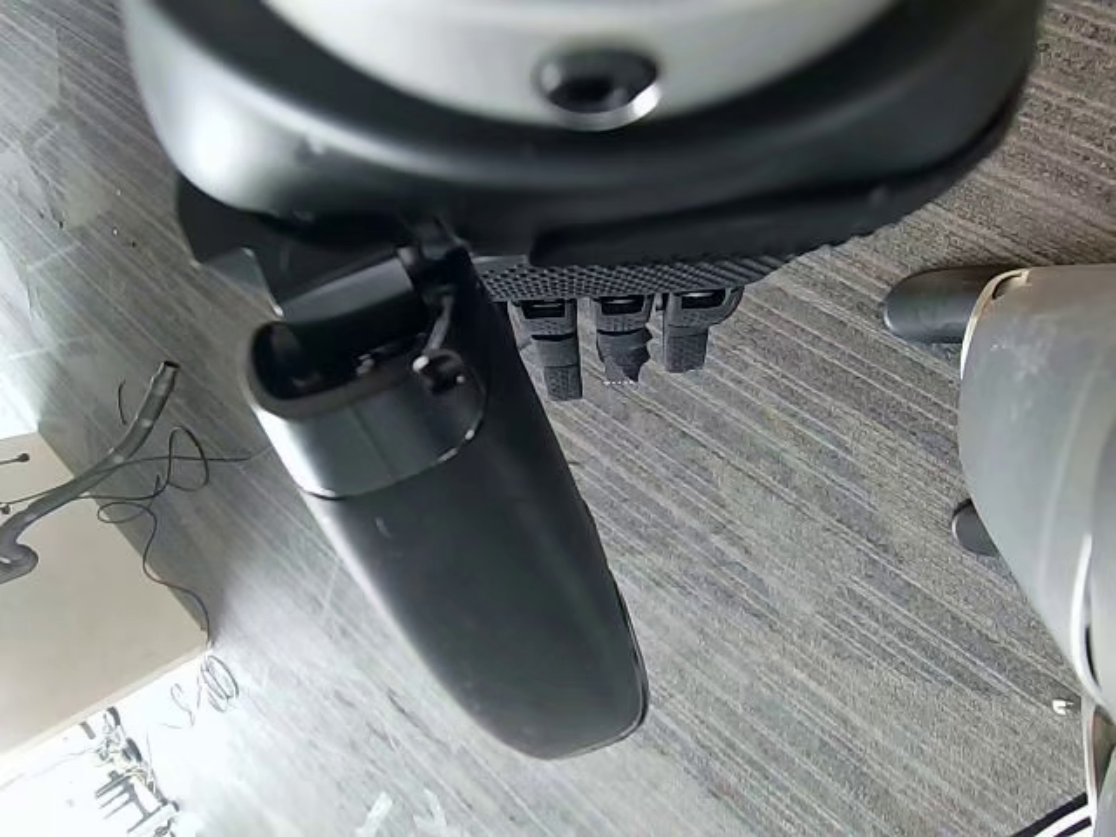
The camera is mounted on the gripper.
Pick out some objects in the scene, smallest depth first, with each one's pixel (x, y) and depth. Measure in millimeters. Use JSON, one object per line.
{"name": "white table", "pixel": [86, 630], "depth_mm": 1188}
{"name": "black cable", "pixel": [217, 684], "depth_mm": 1340}

